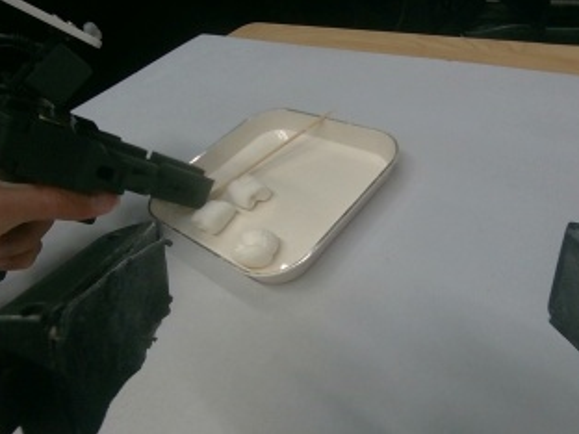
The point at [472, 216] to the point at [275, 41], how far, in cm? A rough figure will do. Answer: About 43cm.
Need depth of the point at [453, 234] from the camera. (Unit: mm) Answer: About 235mm.
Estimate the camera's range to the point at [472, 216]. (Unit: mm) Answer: About 242mm.
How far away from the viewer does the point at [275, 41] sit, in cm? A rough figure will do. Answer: About 57cm.
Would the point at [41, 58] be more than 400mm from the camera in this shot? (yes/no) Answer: No.
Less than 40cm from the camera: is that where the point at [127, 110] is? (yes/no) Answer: No.
